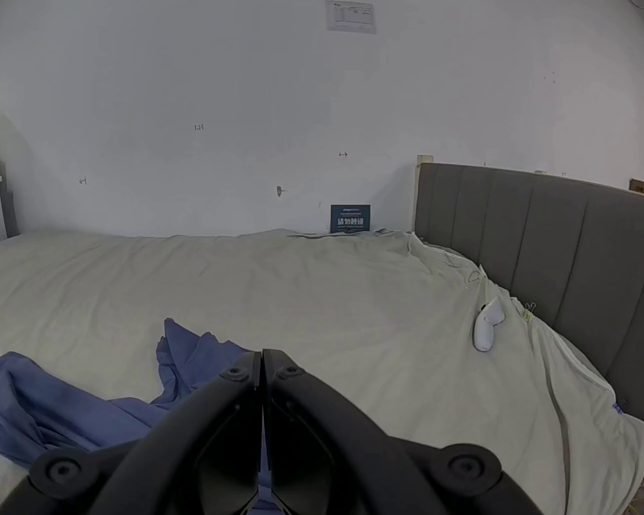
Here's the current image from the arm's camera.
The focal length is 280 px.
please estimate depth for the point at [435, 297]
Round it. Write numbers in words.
Sixty-two centimetres.
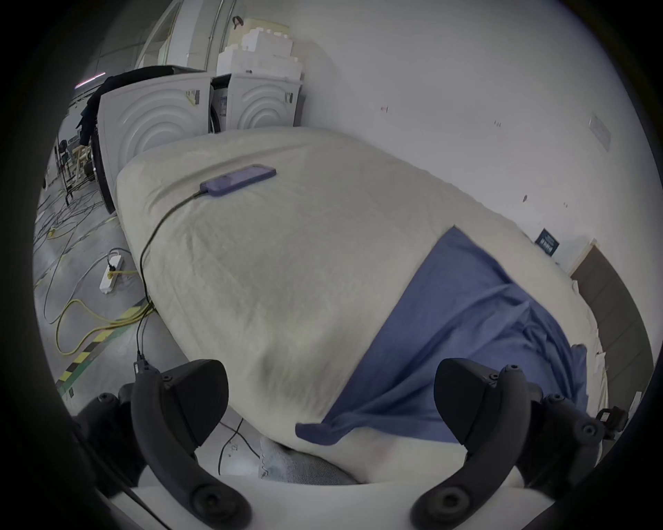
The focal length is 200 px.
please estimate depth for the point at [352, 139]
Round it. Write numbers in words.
One hundred two centimetres.
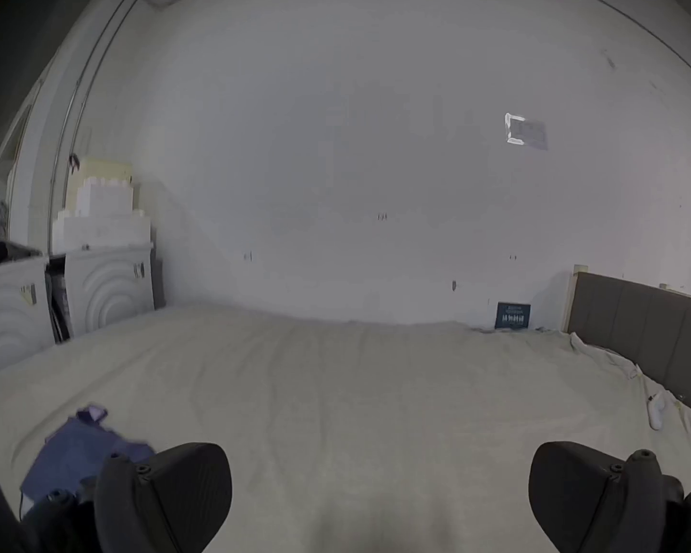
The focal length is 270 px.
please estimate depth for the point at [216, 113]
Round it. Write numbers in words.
One hundred twenty-six centimetres.
